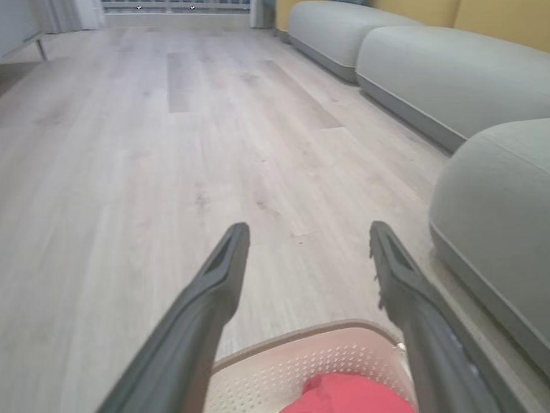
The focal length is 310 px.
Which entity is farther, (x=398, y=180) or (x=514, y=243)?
(x=398, y=180)

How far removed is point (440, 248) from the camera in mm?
664

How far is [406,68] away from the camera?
1274 millimetres

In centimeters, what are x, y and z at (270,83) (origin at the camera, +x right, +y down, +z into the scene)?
(-3.1, -76.9, 188.8)

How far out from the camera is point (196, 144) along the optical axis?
1.250m

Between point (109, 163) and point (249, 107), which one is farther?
point (249, 107)

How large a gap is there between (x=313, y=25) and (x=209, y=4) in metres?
2.023

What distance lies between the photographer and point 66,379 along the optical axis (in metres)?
0.572

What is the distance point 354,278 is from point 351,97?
129.3 centimetres

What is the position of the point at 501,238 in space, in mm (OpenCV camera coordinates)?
(402, 58, 491)

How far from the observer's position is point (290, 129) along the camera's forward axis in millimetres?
1358

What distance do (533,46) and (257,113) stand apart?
135.3cm

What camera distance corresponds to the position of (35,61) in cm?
218.7

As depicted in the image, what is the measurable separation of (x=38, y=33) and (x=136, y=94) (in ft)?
2.991

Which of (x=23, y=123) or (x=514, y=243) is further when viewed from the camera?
(x=23, y=123)

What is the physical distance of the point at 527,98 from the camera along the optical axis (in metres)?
0.785

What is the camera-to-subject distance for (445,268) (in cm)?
71.4
